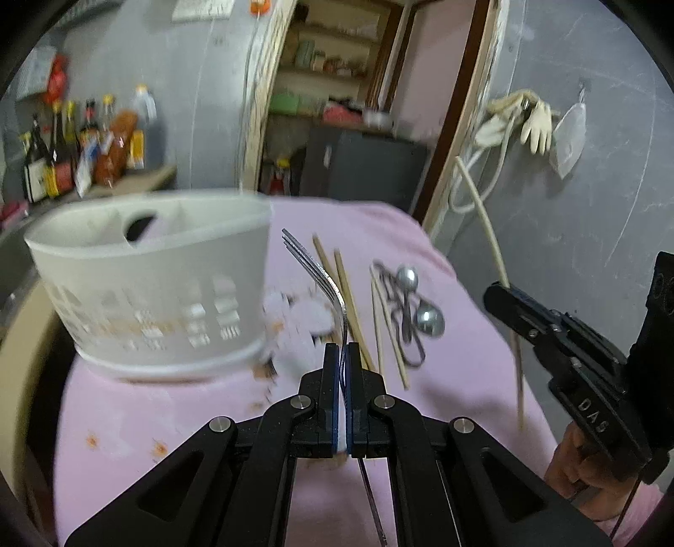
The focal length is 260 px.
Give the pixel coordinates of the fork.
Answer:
(320,274)

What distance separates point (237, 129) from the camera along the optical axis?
58.8 centimetres

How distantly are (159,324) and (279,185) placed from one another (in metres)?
1.664

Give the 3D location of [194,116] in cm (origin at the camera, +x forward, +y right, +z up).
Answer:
(51.6, -39.4, 45.8)

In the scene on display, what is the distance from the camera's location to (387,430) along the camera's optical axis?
0.069 m

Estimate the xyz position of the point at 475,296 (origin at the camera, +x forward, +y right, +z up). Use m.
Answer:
(0.921, 0.540, -0.051)

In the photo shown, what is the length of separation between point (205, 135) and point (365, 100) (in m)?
1.556

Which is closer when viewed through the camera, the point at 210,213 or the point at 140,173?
the point at 210,213

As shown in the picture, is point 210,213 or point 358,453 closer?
point 358,453

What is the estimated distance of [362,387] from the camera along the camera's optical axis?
0.086 meters

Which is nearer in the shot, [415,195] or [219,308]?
[219,308]

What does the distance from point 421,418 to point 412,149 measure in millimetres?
1326

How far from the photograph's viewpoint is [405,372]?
231 millimetres

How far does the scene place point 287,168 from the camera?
66.64 inches

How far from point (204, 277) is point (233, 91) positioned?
2.209 ft

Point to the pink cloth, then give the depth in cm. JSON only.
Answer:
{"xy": [413, 242], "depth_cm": 41.8}

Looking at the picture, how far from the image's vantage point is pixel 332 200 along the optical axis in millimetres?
1184

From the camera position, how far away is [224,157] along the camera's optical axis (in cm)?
62.7

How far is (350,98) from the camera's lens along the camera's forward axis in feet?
5.448
